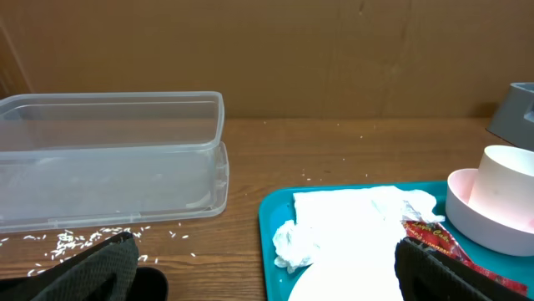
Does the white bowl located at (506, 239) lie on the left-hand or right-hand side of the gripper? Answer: right
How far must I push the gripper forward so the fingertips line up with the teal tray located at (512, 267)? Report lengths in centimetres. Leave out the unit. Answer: 13.4
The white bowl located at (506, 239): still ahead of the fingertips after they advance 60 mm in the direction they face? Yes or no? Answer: yes
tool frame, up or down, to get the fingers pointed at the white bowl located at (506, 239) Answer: down
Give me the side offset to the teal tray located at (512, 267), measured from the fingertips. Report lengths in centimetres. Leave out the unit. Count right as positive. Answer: +26.2
